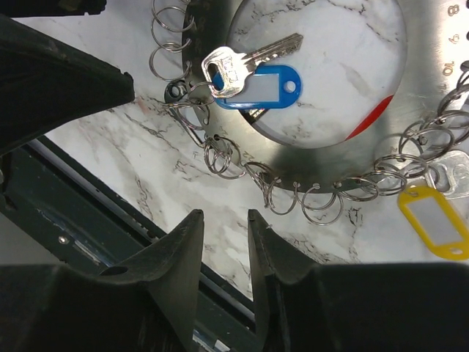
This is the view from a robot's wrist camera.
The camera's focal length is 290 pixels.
The silver key near 235,66 is how far from the camera?
Answer: 15.0 centimeters
How far does the TCP still need to travel forward to reach the level of the blue tag near 274,86?
Answer: 5.5 centimeters
Where does the silver key near 235,66 sit laterally compared with the fingertips?
Answer: Right 0.6 centimeters
For alignment with the yellow tag near 437,223, is a left correction of the hand required? Answer yes or no.
Answer: No
How far should the hand move laterally to line up with the blue tag near 274,86?
Answer: Right 2.7 centimeters
